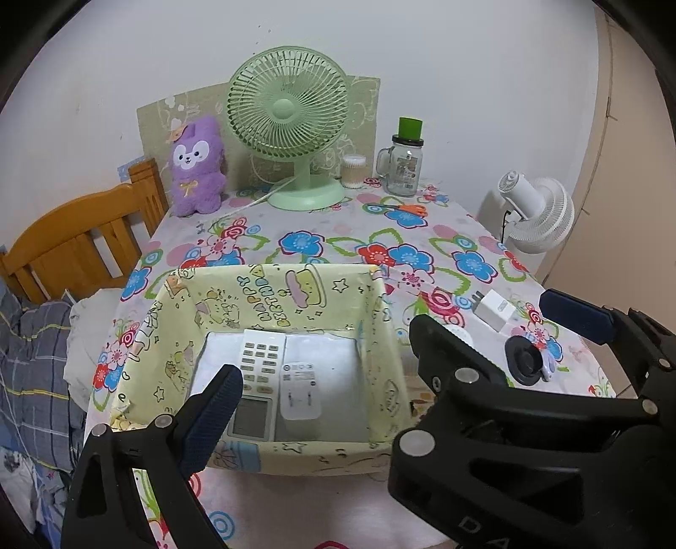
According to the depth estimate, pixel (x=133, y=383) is 5.3 inches from the camera.
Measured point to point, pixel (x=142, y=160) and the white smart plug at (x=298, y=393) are 26.0 inches apart.
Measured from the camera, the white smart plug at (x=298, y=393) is 6.8 inches away.
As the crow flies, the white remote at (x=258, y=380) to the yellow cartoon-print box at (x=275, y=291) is 3.2 inches.
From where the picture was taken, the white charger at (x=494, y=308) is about 11.3 inches away.
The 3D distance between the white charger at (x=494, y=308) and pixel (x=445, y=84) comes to 24.8 inches.
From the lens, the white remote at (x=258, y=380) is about 8.4 inches away.
